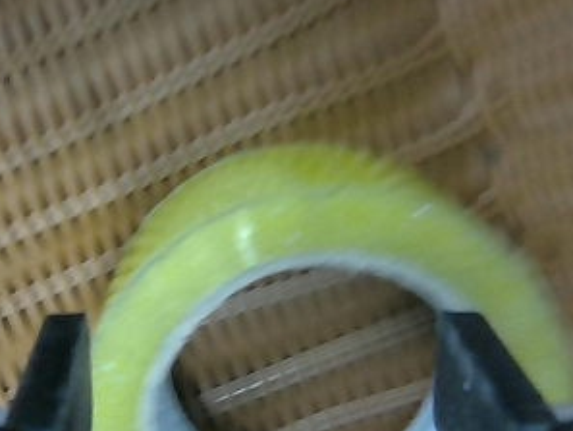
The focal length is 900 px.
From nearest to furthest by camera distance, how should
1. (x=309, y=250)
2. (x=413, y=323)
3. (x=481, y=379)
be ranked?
(x=481, y=379) → (x=309, y=250) → (x=413, y=323)

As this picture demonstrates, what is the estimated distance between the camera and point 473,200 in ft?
0.786

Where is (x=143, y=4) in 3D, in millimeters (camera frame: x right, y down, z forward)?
(-37, -54, 228)

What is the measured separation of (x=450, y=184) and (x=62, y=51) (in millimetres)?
107

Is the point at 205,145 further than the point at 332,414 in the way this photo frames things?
No

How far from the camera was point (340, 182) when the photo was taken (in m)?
0.197

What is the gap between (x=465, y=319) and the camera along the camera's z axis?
0.500 ft

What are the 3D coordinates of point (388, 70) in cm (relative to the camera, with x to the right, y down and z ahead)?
(2.6, -3.7, 23.1)

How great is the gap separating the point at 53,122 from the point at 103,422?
80 millimetres

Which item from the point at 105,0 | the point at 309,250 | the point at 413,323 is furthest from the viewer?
the point at 413,323

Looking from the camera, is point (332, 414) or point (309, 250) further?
point (332, 414)

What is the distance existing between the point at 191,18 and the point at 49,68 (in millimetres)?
40

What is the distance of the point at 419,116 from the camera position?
0.234 m

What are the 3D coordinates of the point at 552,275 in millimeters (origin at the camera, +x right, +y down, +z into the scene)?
(68, 15, 240)

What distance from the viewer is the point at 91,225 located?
0.796 ft

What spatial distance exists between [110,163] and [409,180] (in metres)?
0.078

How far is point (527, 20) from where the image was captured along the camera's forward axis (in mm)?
205

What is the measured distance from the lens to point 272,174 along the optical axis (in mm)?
207

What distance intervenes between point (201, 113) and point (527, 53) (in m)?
0.082

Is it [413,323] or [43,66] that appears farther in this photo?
[413,323]

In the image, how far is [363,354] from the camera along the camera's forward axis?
0.833 ft

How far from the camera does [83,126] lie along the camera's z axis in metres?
0.236

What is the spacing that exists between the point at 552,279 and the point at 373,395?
58mm
